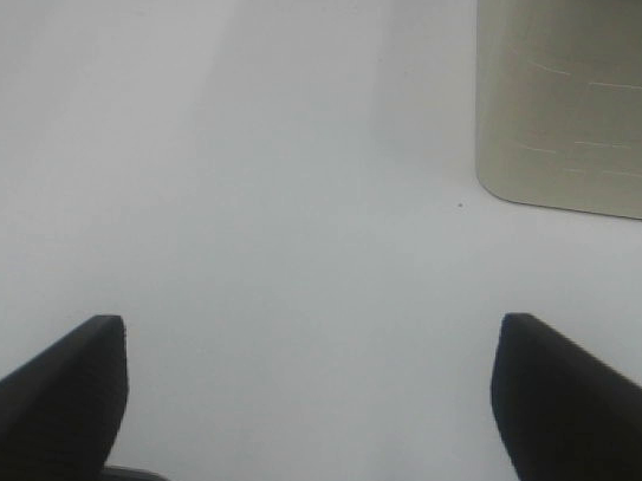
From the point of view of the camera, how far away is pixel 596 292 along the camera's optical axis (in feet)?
1.36

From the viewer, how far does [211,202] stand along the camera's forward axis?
1.495 feet

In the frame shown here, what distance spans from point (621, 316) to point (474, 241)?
10.5 centimetres

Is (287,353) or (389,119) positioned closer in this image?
(287,353)

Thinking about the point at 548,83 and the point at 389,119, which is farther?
the point at 389,119

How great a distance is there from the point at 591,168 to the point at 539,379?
13.71 inches

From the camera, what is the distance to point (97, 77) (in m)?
0.54

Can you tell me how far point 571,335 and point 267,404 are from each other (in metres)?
0.20

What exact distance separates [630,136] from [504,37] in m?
0.10

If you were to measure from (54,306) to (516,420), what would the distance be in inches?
14.21

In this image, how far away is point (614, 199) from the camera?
1.419 feet

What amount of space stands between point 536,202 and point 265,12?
340 millimetres

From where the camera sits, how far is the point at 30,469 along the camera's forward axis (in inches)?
3.26

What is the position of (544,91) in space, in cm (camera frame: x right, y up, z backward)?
(13.8, 9.2, -36.4)

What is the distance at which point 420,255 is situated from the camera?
430 mm

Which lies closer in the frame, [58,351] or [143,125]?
[58,351]

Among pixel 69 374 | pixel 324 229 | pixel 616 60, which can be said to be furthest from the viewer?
pixel 324 229

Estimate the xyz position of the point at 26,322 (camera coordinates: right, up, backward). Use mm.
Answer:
(-195, -54, -396)

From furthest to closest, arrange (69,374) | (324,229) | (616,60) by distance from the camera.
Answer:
(324,229), (616,60), (69,374)

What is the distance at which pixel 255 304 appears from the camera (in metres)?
0.41

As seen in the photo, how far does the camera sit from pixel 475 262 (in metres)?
0.43

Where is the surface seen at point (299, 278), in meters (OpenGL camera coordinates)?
(-0.015, -0.026, -0.417)

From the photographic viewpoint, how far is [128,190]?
462 mm
